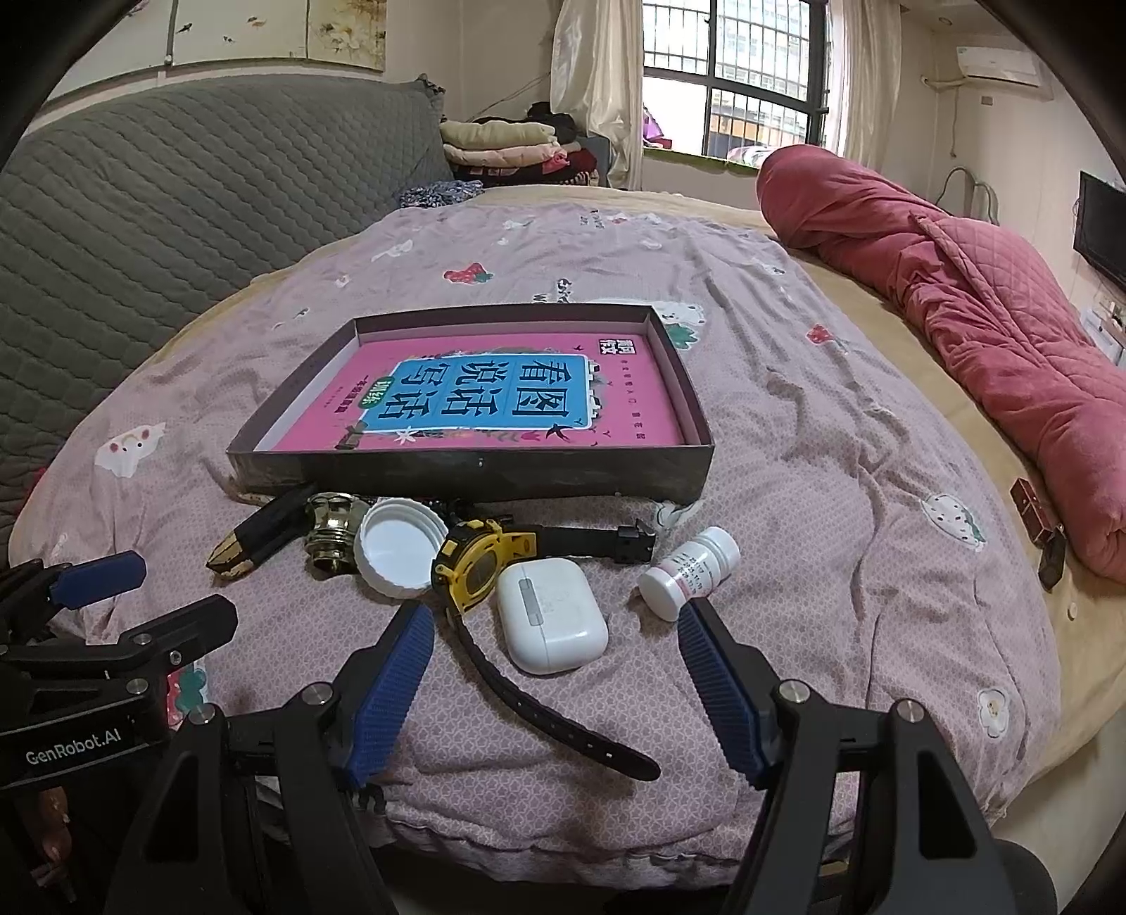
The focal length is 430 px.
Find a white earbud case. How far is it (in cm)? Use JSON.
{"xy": [553, 613], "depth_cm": 18.1}
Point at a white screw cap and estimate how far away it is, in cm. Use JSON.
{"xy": [398, 546], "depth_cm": 19.9}
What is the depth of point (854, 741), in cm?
6.0
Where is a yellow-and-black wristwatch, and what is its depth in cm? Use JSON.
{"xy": [479, 564], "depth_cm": 19.6}
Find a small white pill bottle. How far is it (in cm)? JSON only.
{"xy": [690, 564], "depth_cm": 18.5}
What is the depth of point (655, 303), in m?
0.482
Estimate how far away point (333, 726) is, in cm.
6.6
